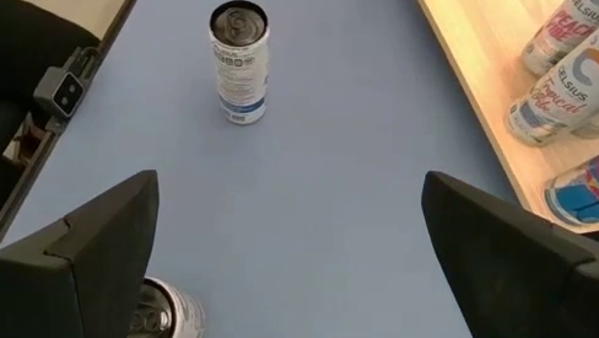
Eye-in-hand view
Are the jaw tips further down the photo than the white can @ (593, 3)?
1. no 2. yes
2
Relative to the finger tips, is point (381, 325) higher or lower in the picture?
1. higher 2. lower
2
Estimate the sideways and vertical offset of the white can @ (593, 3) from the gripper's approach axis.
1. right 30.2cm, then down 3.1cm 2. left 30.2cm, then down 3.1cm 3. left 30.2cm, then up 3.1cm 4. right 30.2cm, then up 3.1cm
4
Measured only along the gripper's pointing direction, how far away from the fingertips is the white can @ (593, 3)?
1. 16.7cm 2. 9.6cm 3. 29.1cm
3
